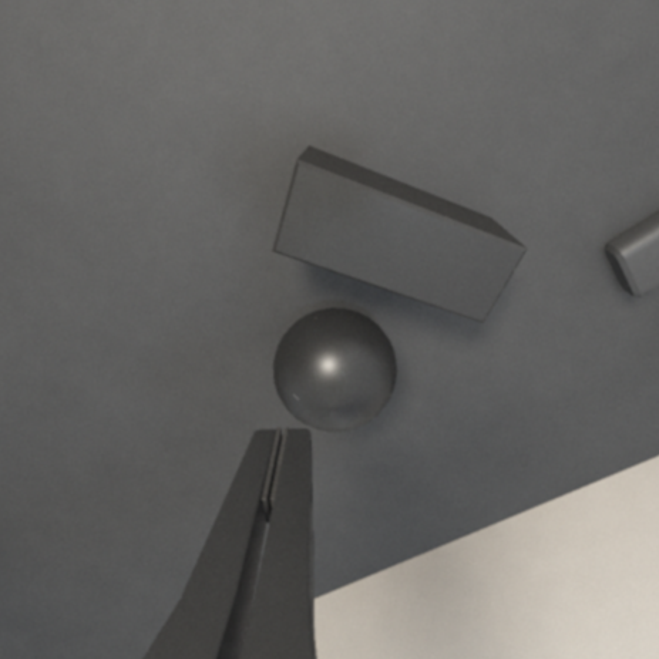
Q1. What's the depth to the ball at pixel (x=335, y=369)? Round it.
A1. 7 inches

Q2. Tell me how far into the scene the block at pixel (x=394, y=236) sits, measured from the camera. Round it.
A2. 7 inches

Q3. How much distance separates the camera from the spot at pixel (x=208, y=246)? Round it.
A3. 9 inches

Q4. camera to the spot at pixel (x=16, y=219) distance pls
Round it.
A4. 9 inches

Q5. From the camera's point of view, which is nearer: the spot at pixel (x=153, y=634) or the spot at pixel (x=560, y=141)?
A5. the spot at pixel (x=560, y=141)

